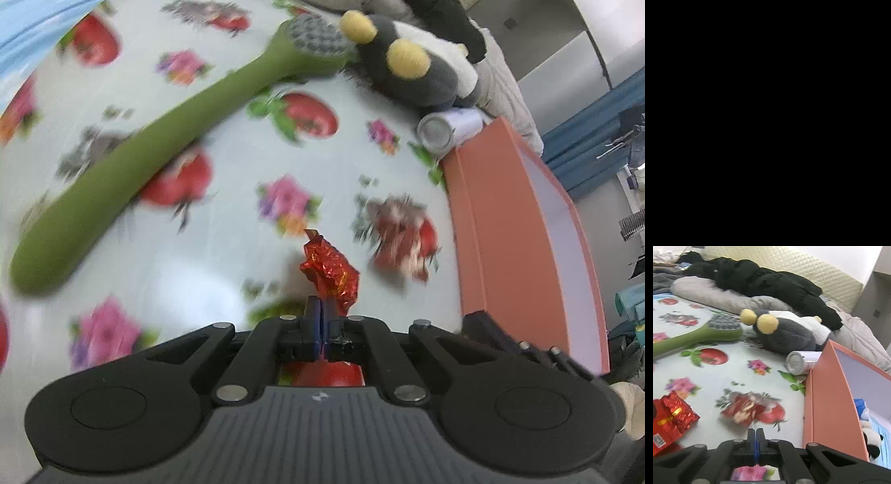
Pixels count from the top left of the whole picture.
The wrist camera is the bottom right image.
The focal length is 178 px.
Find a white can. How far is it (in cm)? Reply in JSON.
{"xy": [800, 361], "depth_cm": 40.9}
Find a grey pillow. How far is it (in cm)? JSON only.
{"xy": [712, 294], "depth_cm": 62.0}
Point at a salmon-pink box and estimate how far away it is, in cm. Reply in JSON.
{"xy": [829, 410], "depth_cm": 23.1}
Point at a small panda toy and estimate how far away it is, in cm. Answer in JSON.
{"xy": [873, 443], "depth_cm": 22.8}
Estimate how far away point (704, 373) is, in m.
0.33
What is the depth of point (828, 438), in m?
0.20
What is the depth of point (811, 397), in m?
0.33
